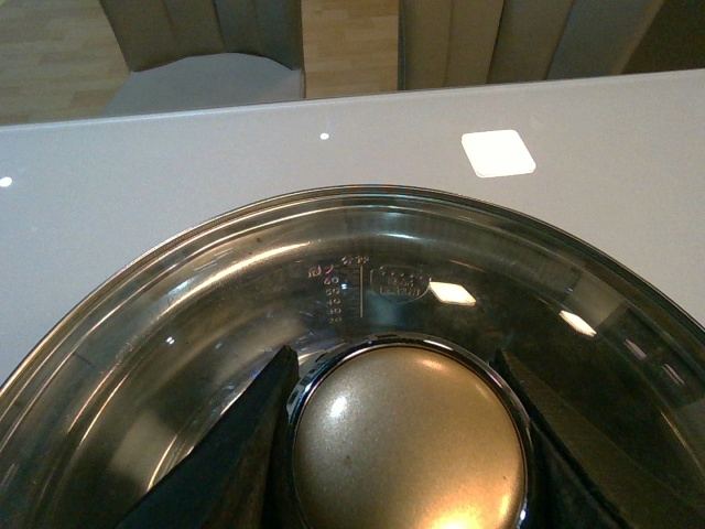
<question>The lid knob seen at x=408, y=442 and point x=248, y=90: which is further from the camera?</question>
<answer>I think point x=248, y=90.</answer>
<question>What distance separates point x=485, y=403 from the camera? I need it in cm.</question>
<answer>Looks like 8 centimeters.</answer>
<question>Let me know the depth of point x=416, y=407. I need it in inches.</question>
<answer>About 3 inches from the camera.</answer>
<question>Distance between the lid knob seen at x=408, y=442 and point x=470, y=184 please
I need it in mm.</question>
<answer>367 millimeters or so.</answer>
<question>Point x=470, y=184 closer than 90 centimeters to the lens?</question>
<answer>yes</answer>
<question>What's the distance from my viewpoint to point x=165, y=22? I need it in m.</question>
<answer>Point x=165, y=22 sits about 1.09 meters away.</answer>
